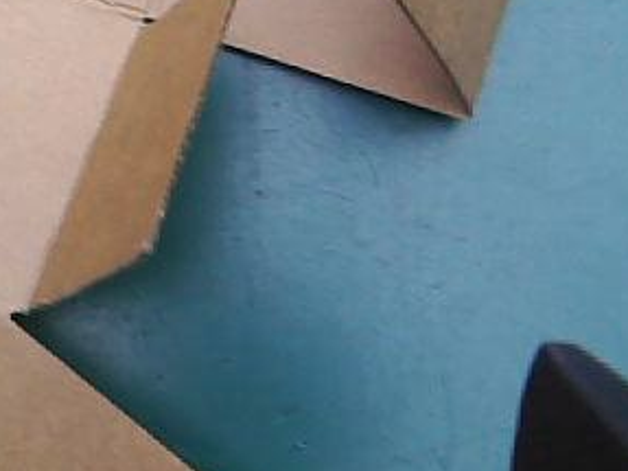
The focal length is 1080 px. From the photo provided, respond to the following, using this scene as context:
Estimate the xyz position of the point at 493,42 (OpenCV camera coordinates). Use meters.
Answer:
(0.053, -0.057, 0.324)

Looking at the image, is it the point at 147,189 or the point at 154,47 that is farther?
the point at 154,47

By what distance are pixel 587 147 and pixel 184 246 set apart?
0.12 m

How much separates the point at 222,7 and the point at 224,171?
3.14 inches

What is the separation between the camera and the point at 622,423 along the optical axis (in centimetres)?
10.4

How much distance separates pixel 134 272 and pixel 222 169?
41 mm

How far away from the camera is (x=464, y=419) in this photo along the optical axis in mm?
327

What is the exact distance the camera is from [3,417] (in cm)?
30.4

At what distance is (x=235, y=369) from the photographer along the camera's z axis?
323mm

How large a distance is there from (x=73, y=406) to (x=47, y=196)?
6.2 centimetres

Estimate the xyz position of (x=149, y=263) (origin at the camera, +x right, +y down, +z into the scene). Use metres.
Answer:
(-0.049, 0.009, 0.324)

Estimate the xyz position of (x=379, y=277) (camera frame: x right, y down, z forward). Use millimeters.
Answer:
(19, 12, 329)

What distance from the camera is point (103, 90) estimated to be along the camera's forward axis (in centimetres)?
32.7

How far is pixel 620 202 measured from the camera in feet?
1.10

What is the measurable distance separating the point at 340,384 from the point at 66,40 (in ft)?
0.44

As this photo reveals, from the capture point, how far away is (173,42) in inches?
11.25

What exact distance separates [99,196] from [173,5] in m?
0.08

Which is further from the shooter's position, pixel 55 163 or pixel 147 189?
pixel 55 163

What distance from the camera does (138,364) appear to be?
0.32 metres

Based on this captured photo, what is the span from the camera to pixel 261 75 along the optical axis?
33.2cm

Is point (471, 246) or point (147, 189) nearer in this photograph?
point (147, 189)
